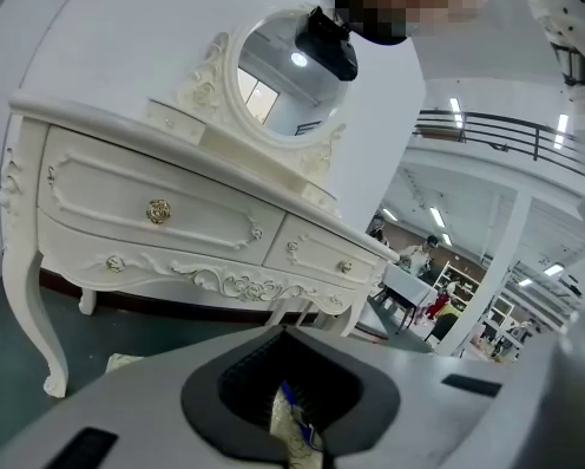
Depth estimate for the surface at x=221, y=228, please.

~26.8 cm

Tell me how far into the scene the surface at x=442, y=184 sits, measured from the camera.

~307.5 cm

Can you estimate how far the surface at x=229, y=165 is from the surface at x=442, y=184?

~440.6 cm

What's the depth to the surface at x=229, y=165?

~22.1 cm

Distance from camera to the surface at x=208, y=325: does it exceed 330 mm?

Yes

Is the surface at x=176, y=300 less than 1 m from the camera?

Yes

